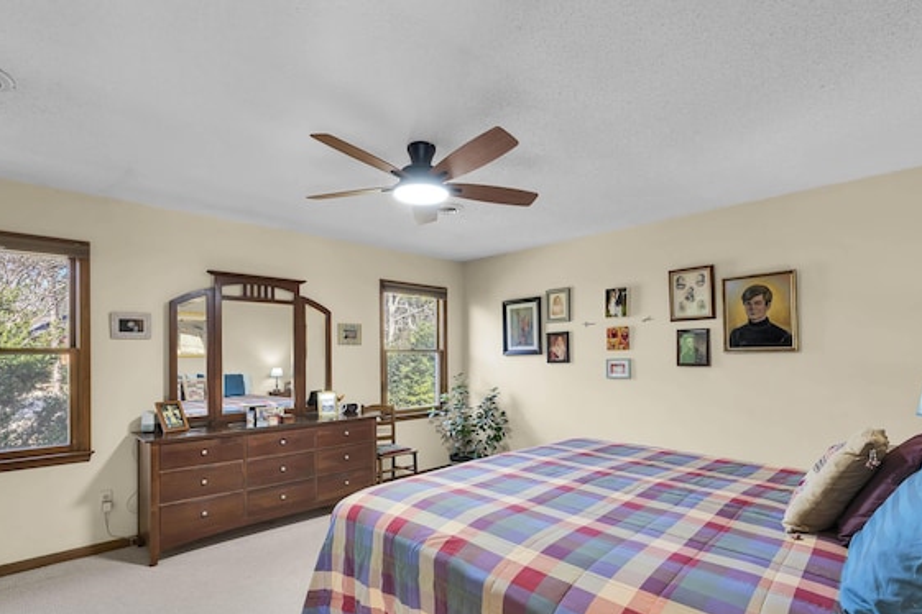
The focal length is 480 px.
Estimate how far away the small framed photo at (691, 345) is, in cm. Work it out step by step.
Edges: (693, 328), (693, 366)
Real size ≈ 31.8 cm
Size in pixels = 366 - 328 = 38 px
Distance = focal length · real size / size in pixels = 480 · 31.8 / 38 = 401.7 cm
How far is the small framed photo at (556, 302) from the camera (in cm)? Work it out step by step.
Edges: (557, 288), (557, 322)
Real size ≈ 34.9 cm
Size in pixels = 322 - 288 = 34 px
Distance = focal length · real size / size in pixels = 480 · 34.9 / 34 = 492.7 cm
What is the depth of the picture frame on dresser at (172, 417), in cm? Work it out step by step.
Edges: (156, 417), (187, 417)
Real size ≈ 22.3 cm
Size in pixels = 187 - 156 = 31 px
Distance = focal length · real size / size in pixels = 480 · 22.3 / 31 = 345.3 cm
